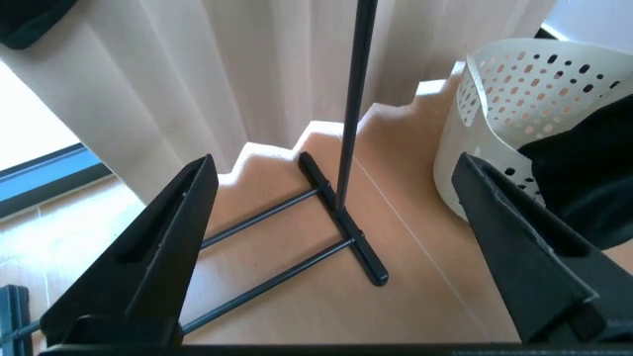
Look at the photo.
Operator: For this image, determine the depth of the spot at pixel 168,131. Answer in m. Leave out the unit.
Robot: 0.726
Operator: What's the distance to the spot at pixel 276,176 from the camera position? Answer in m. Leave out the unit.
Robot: 0.942
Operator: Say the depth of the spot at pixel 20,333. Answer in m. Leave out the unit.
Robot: 0.697
